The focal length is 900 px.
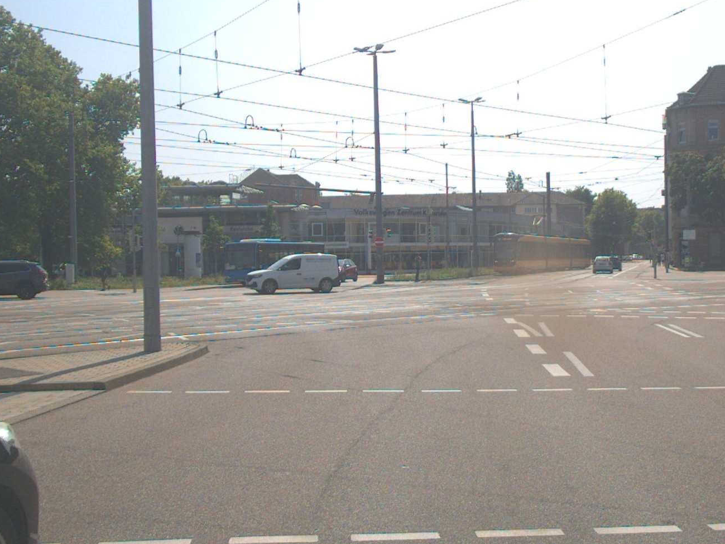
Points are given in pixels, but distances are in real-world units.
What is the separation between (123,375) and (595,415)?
19.1ft

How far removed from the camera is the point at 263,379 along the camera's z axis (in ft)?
39.6

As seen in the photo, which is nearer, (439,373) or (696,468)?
(696,468)

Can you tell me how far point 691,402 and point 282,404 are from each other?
14.9ft

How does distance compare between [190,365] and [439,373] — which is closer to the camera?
[439,373]

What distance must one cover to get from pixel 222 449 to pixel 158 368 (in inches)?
209

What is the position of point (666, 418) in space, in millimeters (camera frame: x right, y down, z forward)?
(3070, 1410, 8915)

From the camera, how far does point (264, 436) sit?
26.2 ft

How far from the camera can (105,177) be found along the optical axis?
73332 mm

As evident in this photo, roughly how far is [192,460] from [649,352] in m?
9.92

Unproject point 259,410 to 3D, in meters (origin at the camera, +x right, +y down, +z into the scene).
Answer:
(-1.06, 1.37, 9.50)

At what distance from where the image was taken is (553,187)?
182 ft

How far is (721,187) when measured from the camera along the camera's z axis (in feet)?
251

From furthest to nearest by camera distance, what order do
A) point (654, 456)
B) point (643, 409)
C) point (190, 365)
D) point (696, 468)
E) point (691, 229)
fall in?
1. point (691, 229)
2. point (190, 365)
3. point (643, 409)
4. point (654, 456)
5. point (696, 468)

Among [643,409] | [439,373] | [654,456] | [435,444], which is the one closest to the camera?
[654,456]

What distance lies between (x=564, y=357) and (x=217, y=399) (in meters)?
6.56

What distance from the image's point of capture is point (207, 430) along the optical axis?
838 cm

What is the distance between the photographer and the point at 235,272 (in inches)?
2434

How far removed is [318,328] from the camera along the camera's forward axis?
20.1m

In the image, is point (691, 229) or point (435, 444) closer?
point (435, 444)

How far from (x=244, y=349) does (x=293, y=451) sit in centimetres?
852

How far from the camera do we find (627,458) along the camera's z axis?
7.01 m

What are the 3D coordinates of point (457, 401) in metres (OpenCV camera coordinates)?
(1.07, 1.39, 10.08)
